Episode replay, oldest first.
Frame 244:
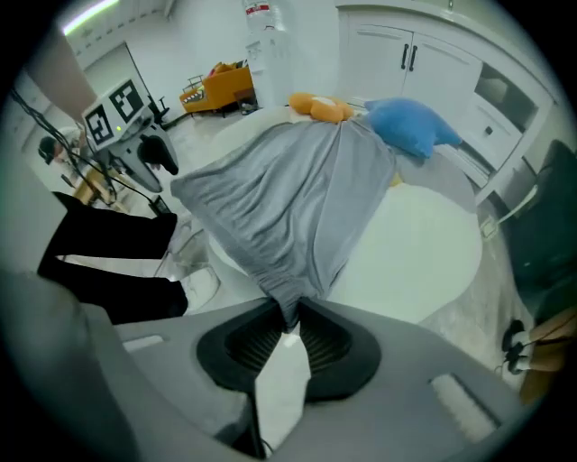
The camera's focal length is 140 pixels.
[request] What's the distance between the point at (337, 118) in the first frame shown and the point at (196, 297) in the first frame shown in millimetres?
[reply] The direct distance between the point at (337, 118) in the first frame shown and the point at (196, 297) in the first frame shown works out to 804 millimetres.
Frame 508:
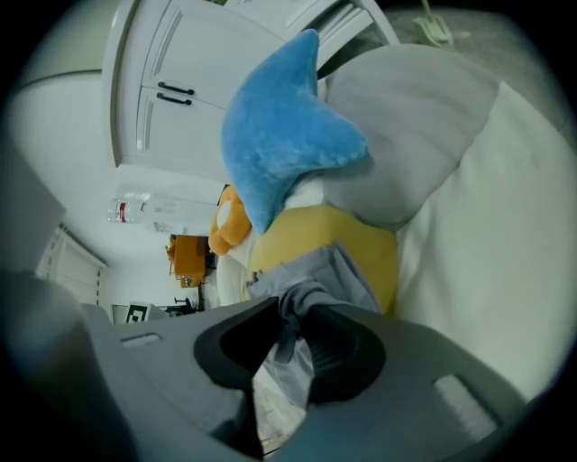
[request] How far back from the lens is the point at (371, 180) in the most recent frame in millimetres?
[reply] From the lens, the point at (371, 180) in the most recent frame is about 138 millimetres away.
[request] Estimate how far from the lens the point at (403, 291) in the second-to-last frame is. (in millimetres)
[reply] The point at (403, 291) in the second-to-last frame has a depth from the camera of 135 millimetres.
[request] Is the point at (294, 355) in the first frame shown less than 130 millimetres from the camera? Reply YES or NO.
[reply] NO
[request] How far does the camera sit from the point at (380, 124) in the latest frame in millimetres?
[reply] The point at (380, 124) in the latest frame sits 112 millimetres from the camera.
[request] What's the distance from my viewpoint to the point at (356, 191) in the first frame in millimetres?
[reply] The point at (356, 191) in the first frame sits 187 millimetres from the camera.
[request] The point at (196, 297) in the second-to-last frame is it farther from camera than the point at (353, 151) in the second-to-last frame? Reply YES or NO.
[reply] YES
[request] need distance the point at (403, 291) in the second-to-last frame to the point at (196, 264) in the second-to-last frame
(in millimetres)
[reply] The estimated distance from the point at (196, 264) in the second-to-last frame to the point at (403, 291) in the second-to-last frame is 565 millimetres.
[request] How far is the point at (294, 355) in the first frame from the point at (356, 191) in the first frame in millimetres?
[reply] Going straight from the point at (294, 355) in the first frame to the point at (356, 191) in the first frame covers 403 millimetres.
